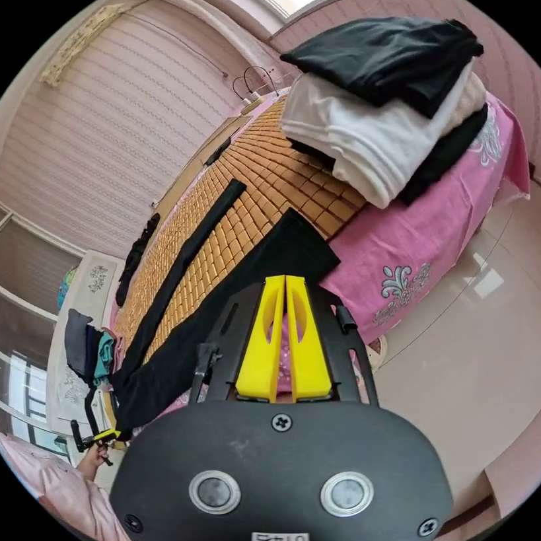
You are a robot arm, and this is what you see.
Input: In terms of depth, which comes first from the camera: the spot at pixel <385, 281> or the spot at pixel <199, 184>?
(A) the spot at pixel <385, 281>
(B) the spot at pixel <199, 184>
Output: A
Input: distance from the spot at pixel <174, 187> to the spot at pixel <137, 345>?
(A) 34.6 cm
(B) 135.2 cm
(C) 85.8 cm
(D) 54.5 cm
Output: B
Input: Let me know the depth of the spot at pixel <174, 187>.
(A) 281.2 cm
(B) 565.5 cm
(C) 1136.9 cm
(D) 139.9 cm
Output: D
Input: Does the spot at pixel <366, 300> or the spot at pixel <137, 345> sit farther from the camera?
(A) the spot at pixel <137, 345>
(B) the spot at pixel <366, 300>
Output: A
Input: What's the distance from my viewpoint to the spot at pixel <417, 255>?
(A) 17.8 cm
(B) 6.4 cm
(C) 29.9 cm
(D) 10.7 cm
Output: A
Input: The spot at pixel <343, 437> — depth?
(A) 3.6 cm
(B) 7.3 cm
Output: A
